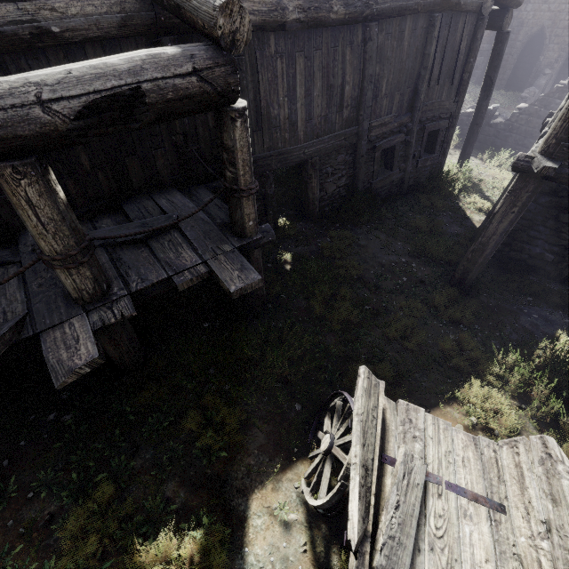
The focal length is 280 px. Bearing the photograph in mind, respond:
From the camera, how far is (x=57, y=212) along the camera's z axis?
288 cm

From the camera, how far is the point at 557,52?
67.8 feet

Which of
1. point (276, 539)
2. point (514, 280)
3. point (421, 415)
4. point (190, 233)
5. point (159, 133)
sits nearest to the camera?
point (276, 539)

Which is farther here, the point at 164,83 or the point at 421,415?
the point at 421,415

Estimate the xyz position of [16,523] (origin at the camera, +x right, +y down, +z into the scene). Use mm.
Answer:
(-2681, 2388, 2846)

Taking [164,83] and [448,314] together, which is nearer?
[164,83]

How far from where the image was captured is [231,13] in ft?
9.16

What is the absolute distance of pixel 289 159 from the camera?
6.83m

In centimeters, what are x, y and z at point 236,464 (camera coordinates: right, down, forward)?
(-58, 219, 346)

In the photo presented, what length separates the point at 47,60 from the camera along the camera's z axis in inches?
148

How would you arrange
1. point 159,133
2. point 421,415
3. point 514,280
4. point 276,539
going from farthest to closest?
point 514,280
point 159,133
point 421,415
point 276,539

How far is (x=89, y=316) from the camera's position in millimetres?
3430

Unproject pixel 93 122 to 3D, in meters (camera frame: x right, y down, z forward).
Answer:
(-1.80, -1.53, 2.68)

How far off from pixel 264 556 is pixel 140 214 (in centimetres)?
493

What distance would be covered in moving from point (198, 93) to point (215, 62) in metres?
0.36

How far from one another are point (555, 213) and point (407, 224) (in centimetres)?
332

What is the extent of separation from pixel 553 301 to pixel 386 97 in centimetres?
668

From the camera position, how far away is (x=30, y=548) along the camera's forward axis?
2.62 metres

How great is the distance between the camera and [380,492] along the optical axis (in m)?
2.75

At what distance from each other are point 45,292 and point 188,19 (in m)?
3.67

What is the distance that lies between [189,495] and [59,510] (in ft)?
4.28

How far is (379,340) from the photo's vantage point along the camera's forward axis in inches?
211

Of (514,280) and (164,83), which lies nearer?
(164,83)
